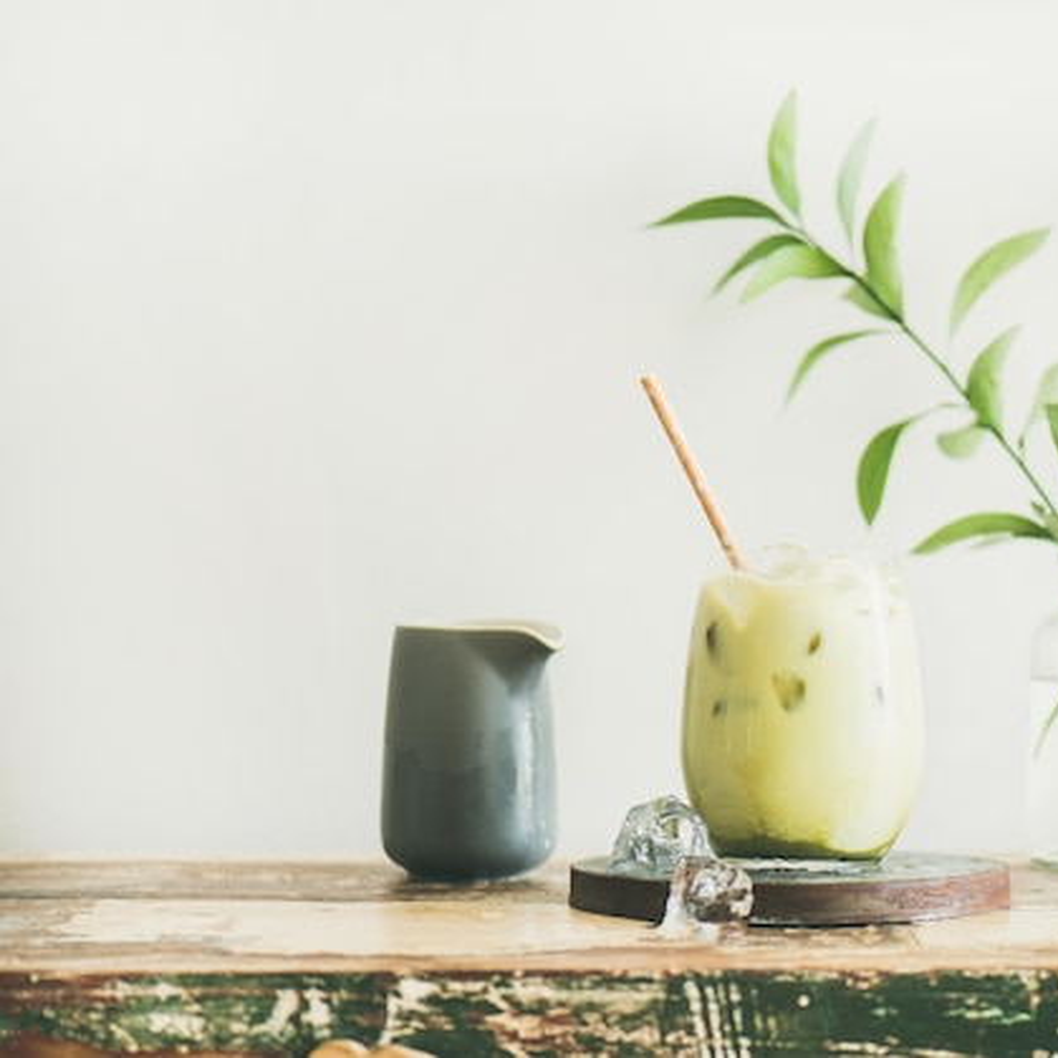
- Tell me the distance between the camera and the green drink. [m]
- 1.17 meters
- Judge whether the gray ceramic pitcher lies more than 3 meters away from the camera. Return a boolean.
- false
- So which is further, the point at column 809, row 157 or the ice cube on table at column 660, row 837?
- the point at column 809, row 157
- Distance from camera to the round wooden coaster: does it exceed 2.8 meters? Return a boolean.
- false
